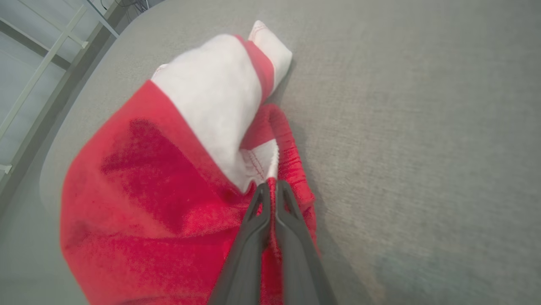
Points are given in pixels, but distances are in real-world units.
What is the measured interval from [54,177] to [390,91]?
0.478 meters

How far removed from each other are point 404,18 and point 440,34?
0.027 meters

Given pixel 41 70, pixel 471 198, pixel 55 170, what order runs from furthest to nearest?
pixel 41 70
pixel 55 170
pixel 471 198

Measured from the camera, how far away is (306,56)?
15.7 centimetres

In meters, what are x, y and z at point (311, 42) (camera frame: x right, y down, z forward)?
(0.032, -0.098, 0.160)

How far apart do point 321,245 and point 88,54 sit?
7.496 feet

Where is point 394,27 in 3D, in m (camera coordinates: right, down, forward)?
(0.082, -0.093, 0.133)

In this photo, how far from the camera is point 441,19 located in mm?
121

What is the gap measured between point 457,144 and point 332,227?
0.072m

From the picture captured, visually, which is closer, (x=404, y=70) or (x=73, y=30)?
(x=404, y=70)

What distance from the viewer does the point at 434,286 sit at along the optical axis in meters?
0.085

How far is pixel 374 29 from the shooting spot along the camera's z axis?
139 millimetres

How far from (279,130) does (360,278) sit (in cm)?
9.2

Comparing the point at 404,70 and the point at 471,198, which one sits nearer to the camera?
the point at 471,198

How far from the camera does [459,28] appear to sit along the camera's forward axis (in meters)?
0.114

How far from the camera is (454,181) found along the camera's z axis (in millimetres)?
92

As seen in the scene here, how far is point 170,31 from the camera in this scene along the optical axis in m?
0.295

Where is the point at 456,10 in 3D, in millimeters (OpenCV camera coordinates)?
(113, -97, 119)

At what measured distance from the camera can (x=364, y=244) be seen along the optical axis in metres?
0.101

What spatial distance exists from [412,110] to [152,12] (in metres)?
0.506

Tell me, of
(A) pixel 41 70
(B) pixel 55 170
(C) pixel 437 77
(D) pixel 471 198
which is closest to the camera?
(D) pixel 471 198

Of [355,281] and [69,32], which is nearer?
[355,281]

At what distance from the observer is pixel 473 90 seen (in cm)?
10.0
